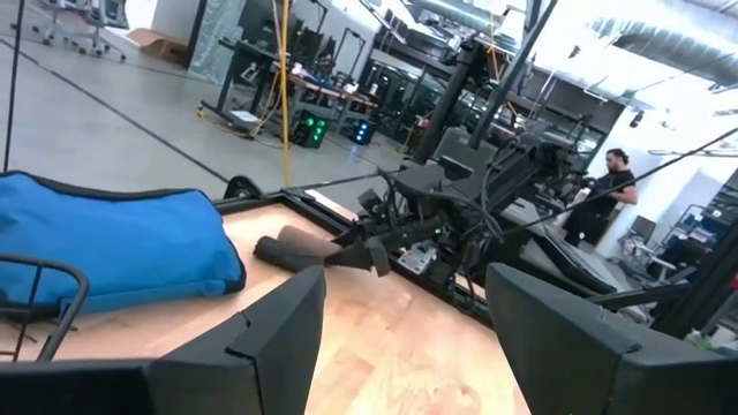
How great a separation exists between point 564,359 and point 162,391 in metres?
0.067

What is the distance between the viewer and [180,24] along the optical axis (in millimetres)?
5764

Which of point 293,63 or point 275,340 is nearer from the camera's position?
point 275,340

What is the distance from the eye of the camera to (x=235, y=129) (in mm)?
4500

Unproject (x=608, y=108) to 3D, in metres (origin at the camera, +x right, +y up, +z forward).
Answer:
(3.112, 1.347, 4.871)

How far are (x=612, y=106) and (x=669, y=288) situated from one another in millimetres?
5245

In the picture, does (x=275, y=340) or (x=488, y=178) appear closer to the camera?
(x=275, y=340)

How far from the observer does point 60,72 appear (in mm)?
3684

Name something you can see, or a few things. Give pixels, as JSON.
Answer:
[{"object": "person", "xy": [605, 189]}]

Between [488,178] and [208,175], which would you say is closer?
[488,178]

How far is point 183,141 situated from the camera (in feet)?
11.217

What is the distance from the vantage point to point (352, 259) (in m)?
0.602

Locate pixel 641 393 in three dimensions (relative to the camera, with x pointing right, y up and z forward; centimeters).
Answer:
(3.9, -2.6, 5.3)

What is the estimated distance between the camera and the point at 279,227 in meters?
0.699

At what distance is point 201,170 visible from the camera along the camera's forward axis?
301.6cm

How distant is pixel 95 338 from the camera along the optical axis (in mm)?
337

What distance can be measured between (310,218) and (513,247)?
1.993 ft

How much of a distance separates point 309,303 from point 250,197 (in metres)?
0.680
